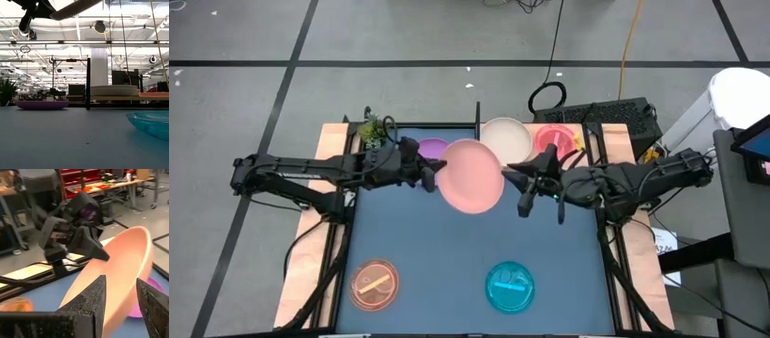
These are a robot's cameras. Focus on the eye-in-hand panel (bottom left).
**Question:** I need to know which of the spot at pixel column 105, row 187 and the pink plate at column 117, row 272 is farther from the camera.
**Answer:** The spot at pixel column 105, row 187.

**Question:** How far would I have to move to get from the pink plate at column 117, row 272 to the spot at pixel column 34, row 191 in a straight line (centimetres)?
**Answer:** About 21 centimetres.

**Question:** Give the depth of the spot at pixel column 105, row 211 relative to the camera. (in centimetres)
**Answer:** About 293 centimetres.

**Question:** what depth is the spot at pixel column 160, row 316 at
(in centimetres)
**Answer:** About 6 centimetres.

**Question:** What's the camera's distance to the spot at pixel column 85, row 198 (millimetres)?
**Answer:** About 297 millimetres.

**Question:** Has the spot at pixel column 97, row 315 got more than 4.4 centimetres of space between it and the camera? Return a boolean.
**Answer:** True

